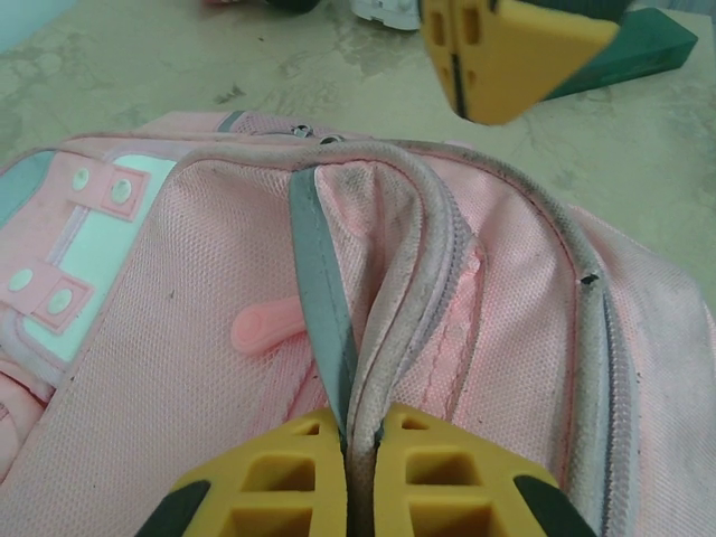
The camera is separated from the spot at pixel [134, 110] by 41 cm.
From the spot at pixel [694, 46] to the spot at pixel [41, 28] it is 72 cm.
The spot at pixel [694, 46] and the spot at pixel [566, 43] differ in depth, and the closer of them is the spot at pixel [566, 43].
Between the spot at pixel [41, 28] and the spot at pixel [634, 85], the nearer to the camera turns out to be the spot at pixel [634, 85].
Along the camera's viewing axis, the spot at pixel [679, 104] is 41 cm out.
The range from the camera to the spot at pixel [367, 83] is 43 cm.
